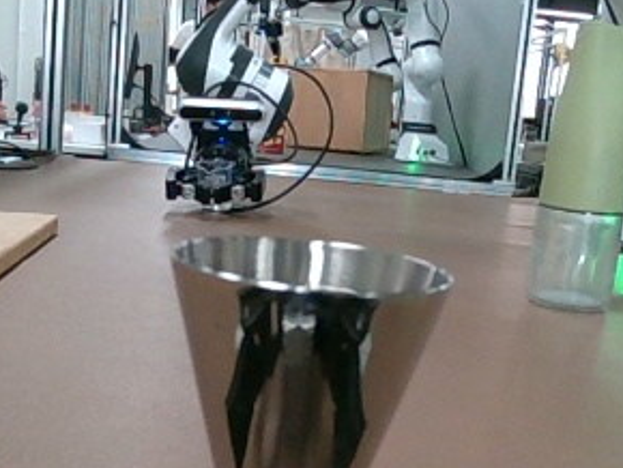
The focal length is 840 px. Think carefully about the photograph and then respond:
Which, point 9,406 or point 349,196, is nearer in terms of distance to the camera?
point 9,406

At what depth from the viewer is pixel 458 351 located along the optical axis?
537 mm

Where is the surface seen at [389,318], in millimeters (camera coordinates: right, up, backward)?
(12, -13, -129)

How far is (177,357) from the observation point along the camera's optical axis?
1.517 feet

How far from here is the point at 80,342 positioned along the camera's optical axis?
0.47m

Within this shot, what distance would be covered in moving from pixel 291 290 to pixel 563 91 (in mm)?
635

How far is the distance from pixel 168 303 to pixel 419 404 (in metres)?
0.23

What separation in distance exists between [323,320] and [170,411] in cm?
27.0

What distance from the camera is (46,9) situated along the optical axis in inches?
72.95

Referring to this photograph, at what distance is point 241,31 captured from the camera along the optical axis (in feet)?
3.71

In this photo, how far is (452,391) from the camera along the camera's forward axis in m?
0.45

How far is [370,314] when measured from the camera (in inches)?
4.99

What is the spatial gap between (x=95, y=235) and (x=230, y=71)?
339mm

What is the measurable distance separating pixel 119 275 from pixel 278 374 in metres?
0.56

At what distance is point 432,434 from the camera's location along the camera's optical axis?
15.04 inches

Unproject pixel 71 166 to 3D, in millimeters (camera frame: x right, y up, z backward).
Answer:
(-484, 135, -1676)

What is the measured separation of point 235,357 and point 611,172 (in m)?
0.62

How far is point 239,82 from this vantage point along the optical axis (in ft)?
3.54

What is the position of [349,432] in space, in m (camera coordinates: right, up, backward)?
(0.006, -0.032, -0.133)
